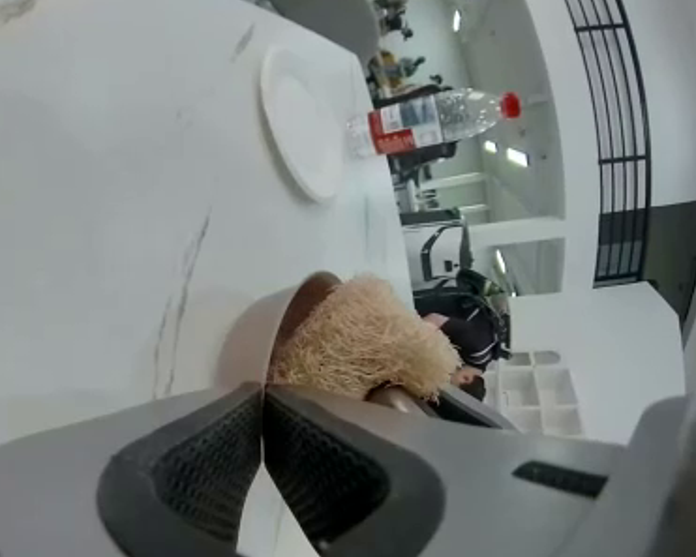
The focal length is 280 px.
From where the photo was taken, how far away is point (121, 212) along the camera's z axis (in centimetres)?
8.8

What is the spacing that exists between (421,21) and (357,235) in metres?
6.701

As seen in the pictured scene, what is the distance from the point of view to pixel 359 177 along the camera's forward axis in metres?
0.408

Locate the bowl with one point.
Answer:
[293, 323]

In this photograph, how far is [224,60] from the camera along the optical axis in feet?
0.472

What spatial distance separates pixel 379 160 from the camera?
554mm

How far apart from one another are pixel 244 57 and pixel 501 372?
2.941 meters

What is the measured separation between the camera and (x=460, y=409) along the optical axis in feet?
0.510

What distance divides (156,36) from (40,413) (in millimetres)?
185

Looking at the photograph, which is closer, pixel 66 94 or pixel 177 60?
pixel 66 94

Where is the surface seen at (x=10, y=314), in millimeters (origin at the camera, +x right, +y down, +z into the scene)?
(-103, 16, 49)

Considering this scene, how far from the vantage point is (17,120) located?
4.3 cm

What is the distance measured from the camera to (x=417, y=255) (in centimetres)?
285.6

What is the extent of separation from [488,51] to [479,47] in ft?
1.171

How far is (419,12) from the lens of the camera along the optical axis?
437.9 centimetres

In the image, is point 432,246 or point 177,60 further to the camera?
point 432,246

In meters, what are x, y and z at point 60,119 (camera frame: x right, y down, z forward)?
(-0.101, -0.059, 0.058)

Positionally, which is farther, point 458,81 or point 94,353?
point 458,81
